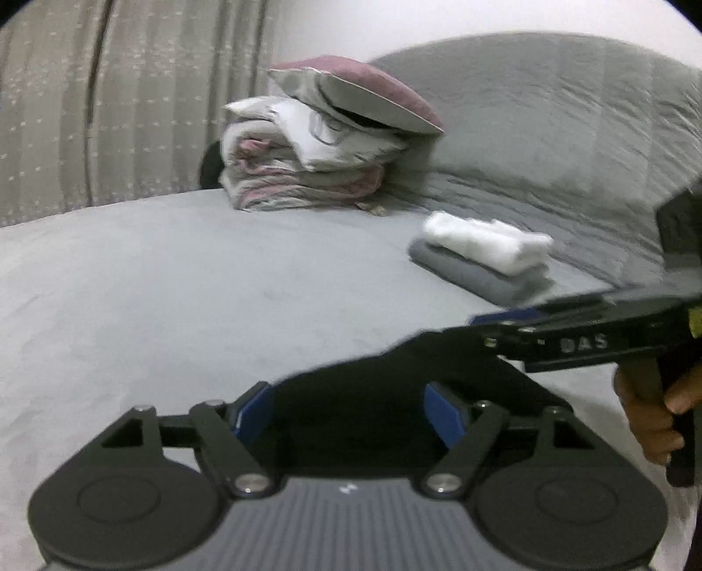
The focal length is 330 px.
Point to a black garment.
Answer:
(351, 413)

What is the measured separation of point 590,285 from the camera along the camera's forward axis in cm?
48.7

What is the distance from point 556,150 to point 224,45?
2252 millimetres

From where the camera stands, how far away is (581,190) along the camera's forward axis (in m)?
0.526

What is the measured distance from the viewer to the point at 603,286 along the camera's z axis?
486 millimetres

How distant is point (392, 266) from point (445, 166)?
1.629 ft

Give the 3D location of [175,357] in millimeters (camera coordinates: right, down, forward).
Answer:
(-151, 42, 258)

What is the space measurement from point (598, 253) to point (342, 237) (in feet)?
1.746

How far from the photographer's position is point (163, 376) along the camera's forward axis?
23.4 cm

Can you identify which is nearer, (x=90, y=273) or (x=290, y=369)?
(x=290, y=369)

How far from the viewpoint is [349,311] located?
367 mm

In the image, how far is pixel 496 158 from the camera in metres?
0.690

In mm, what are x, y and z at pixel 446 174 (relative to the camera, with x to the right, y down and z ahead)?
(272, -373, 830)

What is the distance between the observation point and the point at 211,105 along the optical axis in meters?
1.808

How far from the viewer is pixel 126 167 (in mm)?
1667

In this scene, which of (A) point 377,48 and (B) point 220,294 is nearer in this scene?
(B) point 220,294

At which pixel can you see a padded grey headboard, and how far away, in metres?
[549, 109], 0.571 metres

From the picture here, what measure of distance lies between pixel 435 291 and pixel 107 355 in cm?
39.8

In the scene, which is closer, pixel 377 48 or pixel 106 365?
pixel 106 365
